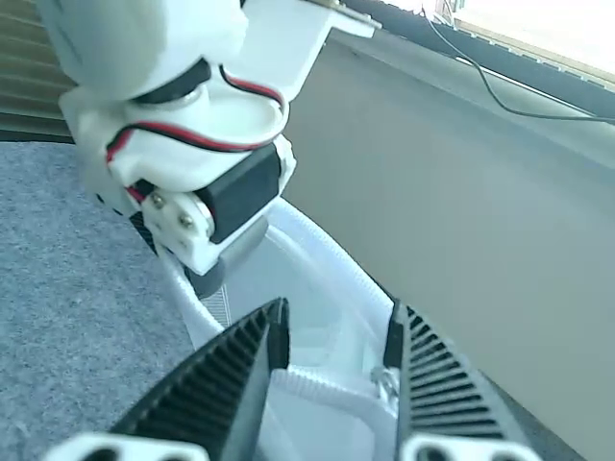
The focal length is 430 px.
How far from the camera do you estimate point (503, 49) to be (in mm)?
394

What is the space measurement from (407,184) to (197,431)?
1.469 feet

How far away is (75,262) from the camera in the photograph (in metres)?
0.383

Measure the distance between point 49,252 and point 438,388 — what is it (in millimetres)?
391

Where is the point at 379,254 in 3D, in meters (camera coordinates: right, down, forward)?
(0.075, 0.030, 0.538)

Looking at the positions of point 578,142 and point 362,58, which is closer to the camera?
point 578,142

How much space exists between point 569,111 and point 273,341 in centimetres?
34.9

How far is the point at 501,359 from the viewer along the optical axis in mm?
446

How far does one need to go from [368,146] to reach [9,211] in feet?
1.257

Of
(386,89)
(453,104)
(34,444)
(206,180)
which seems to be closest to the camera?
(206,180)

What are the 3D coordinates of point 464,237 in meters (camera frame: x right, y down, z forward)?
(0.154, 0.007, 0.459)

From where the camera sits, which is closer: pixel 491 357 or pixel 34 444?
pixel 34 444

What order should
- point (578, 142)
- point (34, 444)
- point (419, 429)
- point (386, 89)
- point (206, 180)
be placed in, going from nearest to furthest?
point (419, 429) → point (206, 180) → point (34, 444) → point (578, 142) → point (386, 89)

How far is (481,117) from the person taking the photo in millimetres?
433

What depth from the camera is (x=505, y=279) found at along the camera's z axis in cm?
43.4

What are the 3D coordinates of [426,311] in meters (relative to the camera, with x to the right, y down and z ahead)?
(0.124, 0.093, 0.501)

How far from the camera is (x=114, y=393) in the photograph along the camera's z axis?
29.5 centimetres

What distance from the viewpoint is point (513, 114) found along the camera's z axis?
39.4 centimetres

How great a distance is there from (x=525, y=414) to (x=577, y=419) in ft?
0.146

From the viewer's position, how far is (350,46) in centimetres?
53.4

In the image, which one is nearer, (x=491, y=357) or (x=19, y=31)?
(x=491, y=357)

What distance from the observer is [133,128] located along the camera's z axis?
13.6 centimetres

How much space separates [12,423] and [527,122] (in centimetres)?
44.3
